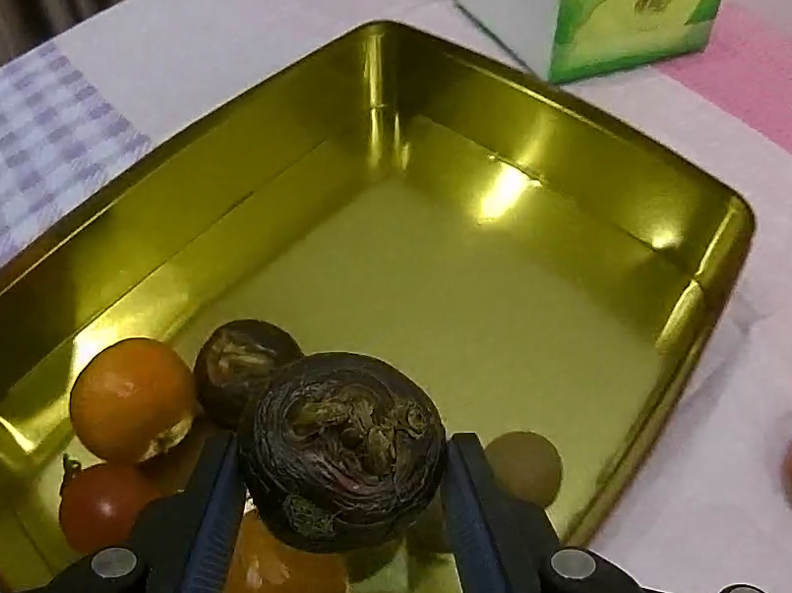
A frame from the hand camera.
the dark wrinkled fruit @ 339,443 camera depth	11 centimetres
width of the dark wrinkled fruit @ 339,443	4 centimetres
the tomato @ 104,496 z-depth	15 centimetres
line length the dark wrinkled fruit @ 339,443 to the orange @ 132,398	8 centimetres
